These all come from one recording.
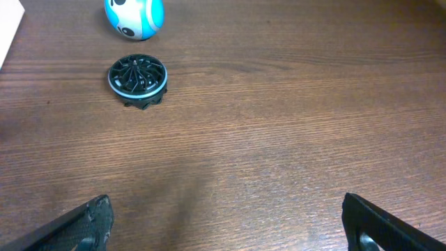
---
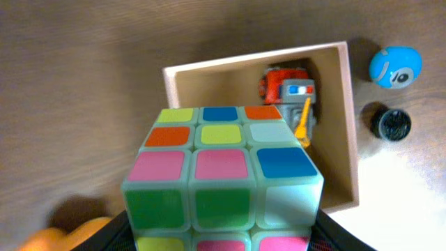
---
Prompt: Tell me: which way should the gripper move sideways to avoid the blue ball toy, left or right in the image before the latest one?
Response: right

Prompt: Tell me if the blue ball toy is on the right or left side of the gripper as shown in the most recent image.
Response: right

